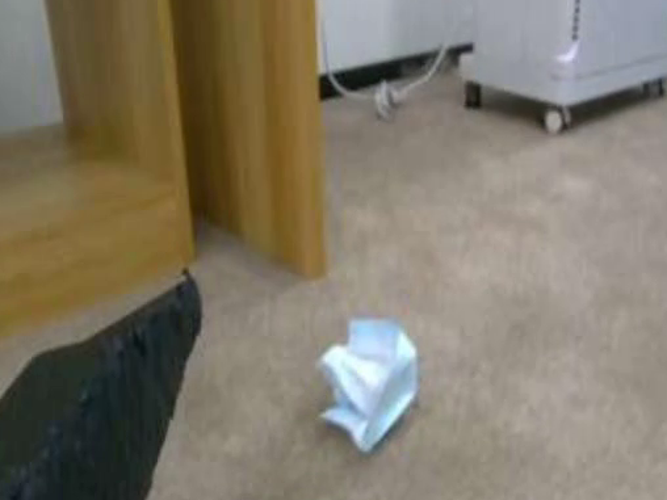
How far is the spot at (465, 8) from where the picture was taken?
A. 6.4 feet
B. 10.7 feet

A.

How far into the scene is the spot at (478, 116), counting from the camera?
A. 1.9 feet
B. 5.0 feet
C. 8.1 feet
D. 3.1 feet

B.

Could you work out the distance between the spot at (225, 358) and the spot at (22, 124)?
A. 2.5 feet
B. 1.6 feet

A.

Give me the depth of the spot at (435, 80).
A. 2.0 feet
B. 3.5 feet
C. 10.6 feet
D. 6.1 feet

D.

